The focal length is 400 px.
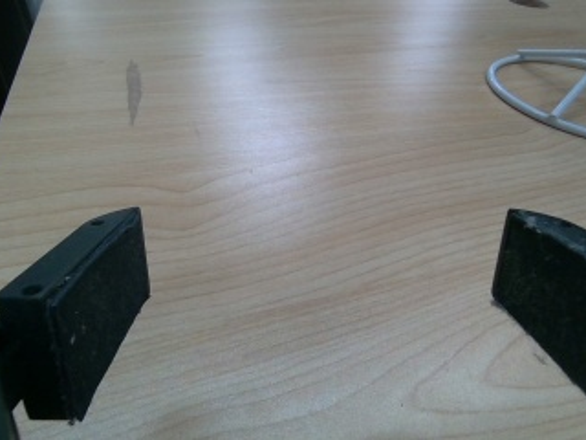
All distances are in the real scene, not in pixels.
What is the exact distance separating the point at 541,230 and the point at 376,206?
0.108 metres

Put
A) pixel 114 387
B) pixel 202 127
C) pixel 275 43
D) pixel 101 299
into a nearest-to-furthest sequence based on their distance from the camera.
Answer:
1. pixel 101 299
2. pixel 114 387
3. pixel 202 127
4. pixel 275 43

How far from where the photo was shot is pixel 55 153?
0.204m

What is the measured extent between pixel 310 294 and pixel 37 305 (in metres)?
0.105

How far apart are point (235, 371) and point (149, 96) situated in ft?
0.642

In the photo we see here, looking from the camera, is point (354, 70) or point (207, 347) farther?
point (354, 70)

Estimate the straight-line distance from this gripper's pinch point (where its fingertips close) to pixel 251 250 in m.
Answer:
0.057

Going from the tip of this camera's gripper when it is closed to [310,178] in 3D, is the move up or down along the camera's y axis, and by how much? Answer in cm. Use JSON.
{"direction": "up", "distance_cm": 2.9}

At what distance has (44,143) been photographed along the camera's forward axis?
20.9 centimetres

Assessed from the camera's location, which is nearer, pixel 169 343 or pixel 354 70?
pixel 169 343

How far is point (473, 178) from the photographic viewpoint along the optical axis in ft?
0.704

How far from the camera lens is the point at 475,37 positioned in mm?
384

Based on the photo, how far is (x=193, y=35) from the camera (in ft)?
1.096

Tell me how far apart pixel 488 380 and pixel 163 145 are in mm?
184

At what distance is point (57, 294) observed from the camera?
0.062 meters

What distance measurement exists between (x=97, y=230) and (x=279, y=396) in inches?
2.99

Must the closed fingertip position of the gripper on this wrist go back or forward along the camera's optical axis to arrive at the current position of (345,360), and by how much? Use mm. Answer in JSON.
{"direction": "forward", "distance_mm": 20}

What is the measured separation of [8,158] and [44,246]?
0.073m

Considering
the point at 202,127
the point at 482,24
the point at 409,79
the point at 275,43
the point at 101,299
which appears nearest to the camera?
the point at 101,299

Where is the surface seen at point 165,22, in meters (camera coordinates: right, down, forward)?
(-0.116, -0.178, 0.355)

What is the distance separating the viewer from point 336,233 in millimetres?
177

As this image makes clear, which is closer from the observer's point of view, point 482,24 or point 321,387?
point 321,387

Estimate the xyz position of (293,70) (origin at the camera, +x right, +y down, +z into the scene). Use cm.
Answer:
(0.0, -11.2, 29.7)

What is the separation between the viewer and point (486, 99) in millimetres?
285

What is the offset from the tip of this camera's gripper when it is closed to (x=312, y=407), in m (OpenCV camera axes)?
(0.000, 0.050, 0.008)

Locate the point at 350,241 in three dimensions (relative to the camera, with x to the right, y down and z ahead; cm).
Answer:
(2.5, 0.9, 17.4)

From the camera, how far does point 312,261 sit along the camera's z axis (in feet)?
0.538
